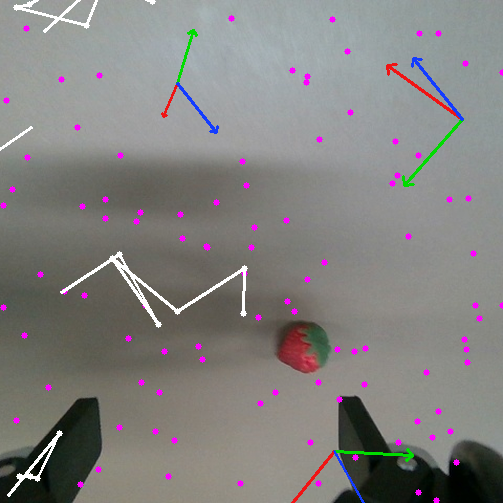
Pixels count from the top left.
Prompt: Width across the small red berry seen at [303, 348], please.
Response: 3.5cm

